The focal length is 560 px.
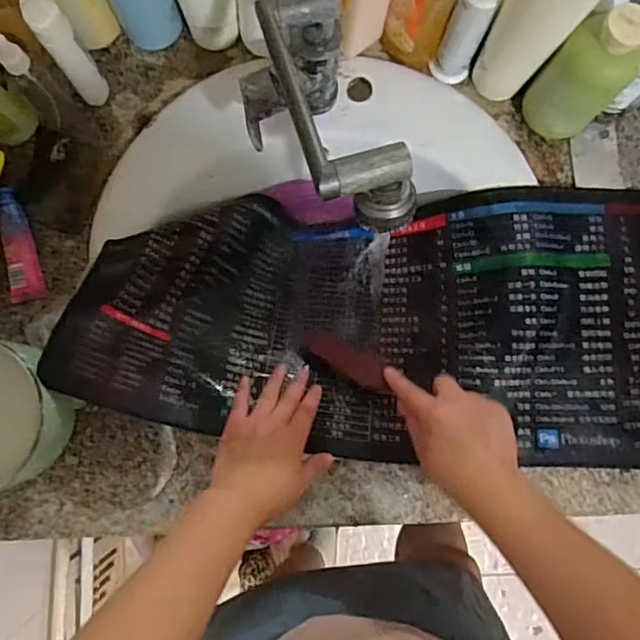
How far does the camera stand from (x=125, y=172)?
0.606 metres

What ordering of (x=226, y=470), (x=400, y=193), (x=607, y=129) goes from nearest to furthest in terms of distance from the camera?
(x=400, y=193) < (x=226, y=470) < (x=607, y=129)

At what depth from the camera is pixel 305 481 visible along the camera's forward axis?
1.776 ft

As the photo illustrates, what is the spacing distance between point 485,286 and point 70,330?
1.396 feet

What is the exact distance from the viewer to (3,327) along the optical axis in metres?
0.591

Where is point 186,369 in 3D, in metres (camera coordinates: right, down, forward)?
(-0.138, 0.051, 0.584)

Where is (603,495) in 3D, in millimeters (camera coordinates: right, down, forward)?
(298, 184, 598)

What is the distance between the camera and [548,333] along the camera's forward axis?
60.4 centimetres

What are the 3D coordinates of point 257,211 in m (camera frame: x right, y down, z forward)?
(-0.074, -0.128, 0.662)

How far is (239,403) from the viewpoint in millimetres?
569

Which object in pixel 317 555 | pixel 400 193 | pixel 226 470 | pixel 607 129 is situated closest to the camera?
pixel 400 193

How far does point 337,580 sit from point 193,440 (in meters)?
0.265

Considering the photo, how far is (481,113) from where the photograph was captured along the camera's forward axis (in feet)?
2.092

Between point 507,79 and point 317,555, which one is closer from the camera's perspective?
point 507,79

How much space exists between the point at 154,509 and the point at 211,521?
0.160 metres

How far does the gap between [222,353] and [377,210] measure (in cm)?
26.0

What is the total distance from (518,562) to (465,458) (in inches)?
3.44

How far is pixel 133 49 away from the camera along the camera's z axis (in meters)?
0.626

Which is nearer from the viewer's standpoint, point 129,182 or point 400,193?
point 400,193

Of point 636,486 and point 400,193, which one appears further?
point 636,486

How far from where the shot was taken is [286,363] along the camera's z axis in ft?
2.006

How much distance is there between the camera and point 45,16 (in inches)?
19.28

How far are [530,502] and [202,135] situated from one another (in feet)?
1.590
